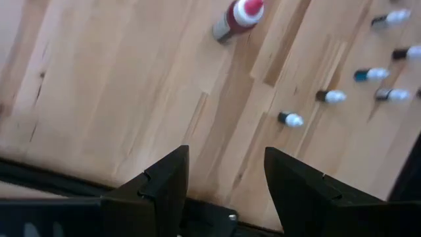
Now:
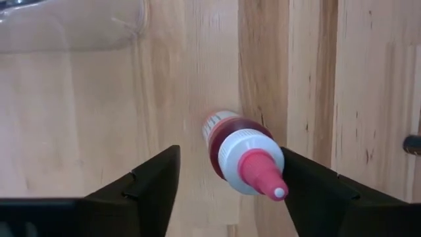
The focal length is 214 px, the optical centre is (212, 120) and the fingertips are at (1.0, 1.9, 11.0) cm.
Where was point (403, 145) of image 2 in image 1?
[315, 94]
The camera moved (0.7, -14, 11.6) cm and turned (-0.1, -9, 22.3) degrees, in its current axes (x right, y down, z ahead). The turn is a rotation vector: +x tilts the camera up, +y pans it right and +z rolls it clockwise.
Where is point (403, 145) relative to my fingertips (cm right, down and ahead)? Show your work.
Same point in image 1: (315, 94)
Lens distortion: small
With the camera's turn undone = (315, 94) rotated by (0.1, 9, -22.3) degrees = (339, 44)
Parallax in y = 44 - 145 = -101 px
Pixels from centre = 44 - 120 = -76 px
Depth = (focal length * move down - pixels from centre * move ahead) / parallax = (214 * (-14) - (-76) * 11.6) / (-101) = (-2996 - (-881.6)) / (-101) = -2114.4 / (-101) = 20.9 cm
Right of the camera ~ 19.0 cm
Down from the camera ~ 2.5 cm
From the fingertips = (right, down, depth) - fingertips = (19.0, 2.5, 20.9) - (1.0, 1.9, 11.0) = (18.0, 0.6, 9.9) cm
Between the fingers? no
